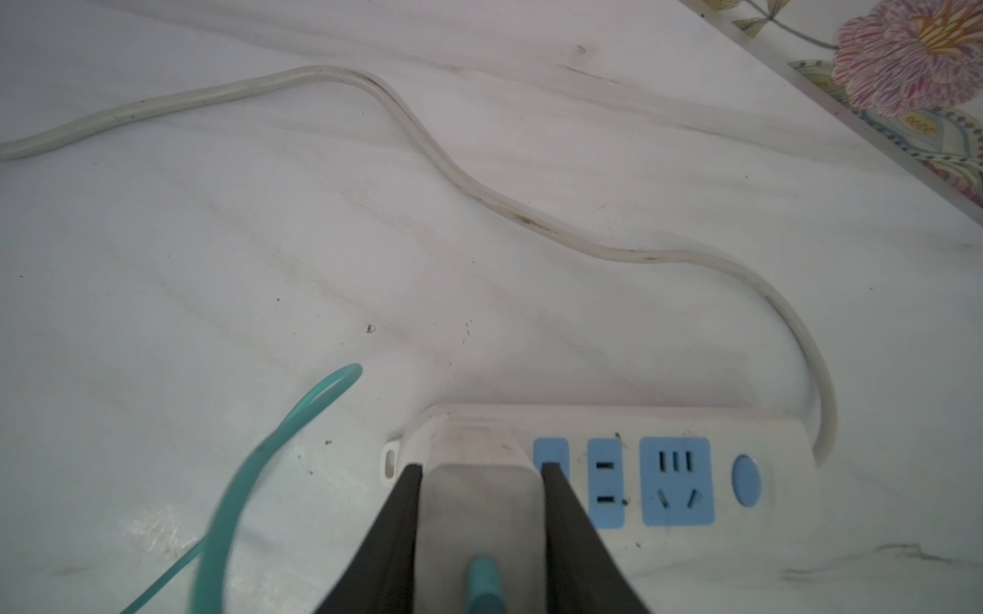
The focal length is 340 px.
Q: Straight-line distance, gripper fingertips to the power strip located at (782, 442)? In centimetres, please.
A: 15.3cm
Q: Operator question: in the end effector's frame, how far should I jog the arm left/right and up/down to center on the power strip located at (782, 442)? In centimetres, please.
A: right: 13.8cm; down: 4.0cm
